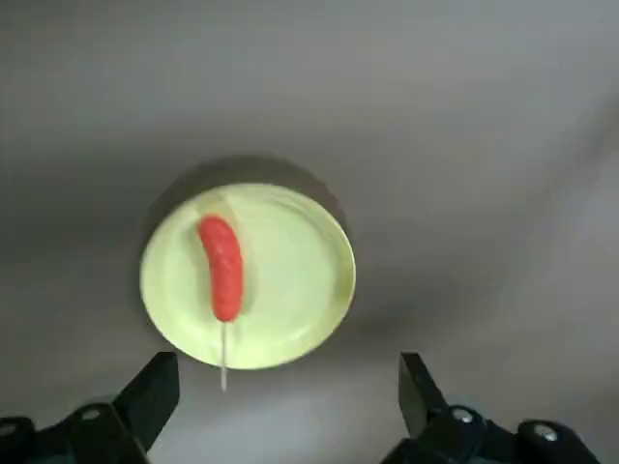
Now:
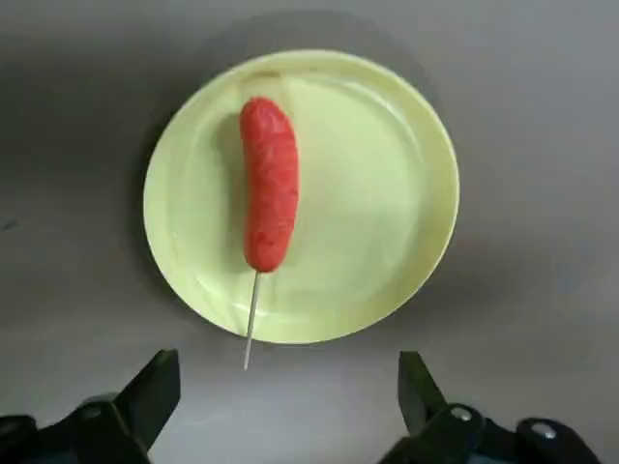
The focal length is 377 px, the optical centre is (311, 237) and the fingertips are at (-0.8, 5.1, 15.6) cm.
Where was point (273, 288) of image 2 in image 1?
[238, 330]
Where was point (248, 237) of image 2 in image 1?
[213, 300]
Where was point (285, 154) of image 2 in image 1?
[230, 248]
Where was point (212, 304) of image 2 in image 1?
[194, 345]
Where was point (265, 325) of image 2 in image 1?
[235, 356]
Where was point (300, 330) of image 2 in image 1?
[261, 358]
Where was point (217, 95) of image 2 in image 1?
[184, 213]
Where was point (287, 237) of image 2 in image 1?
[239, 299]
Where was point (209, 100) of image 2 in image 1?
[179, 217]
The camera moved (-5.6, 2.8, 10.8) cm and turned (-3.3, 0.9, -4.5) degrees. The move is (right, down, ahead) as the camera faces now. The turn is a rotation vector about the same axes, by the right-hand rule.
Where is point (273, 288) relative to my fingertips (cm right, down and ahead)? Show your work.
Same point in image 1: (238, 330)
Lens distortion: small
Without the rotation = (238, 330) rotated by (3.3, -0.9, 4.5) degrees = (227, 301)
Shift in x = 227 − 273 = -46 px
Pixels from centre = 227 − 311 = -84 px
Depth = (focal length × move right − pixels from centre × move ahead) ÷ shift = (377 × (-5.6) − (-84) × 10.8) ÷ (-46) = (-2111.2 − (-907.2)) ÷ (-46) = -1204 ÷ (-46) = 26.2 cm
Right of the camera = (x − centre x) × depth ÷ focal length = (273 − 311) × 26.2 ÷ 377 = -2.6 cm
Down from the camera = (y − centre y) × depth ÷ focal length = (288 − 237) × 26.2 ÷ 377 = 3.5 cm
Offset = (right, down, depth) − fingertips = (-2.6, 3.5, 26.2) − (-0.8, 5.1, 15.6) = (-1.8, -1.6, 10.6) cm
Between the fingers? no
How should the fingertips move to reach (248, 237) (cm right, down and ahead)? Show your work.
Same point in image 1: (213, 300)
Lens distortion: small
Without the rotation = (213, 300) rotated by (3.3, -0.9, 4.5) degrees = (204, 270)
Shift in x = 204 − 248 = -44 px
Pixels from centre = 204 − 311 = -107 px
Depth = (focal length × move right − pixels from centre × move ahead) ÷ shift = (377 × (-5.6) − (-107) × 10.8) ÷ (-44) = (-2111.2 − (-1155.6)) ÷ (-44) = -955.6 ÷ (-44) = 21.7 cm
Right of the camera = (x − centre x) × depth ÷ focal length = (248 − 311) × 21.7 ÷ 377 = -3.6 cm
Down from the camera = (y − centre y) × depth ÷ focal length = (237 − 237) × 21.7 ÷ 377 = 0.0 cm
Offset = (right, down, depth) − fingertips = (-3.6, 0.0, 21.7) − (-0.8, 5.1, 15.6) = (-2.8, -5.1, 6.1) cm
Between the fingers? no
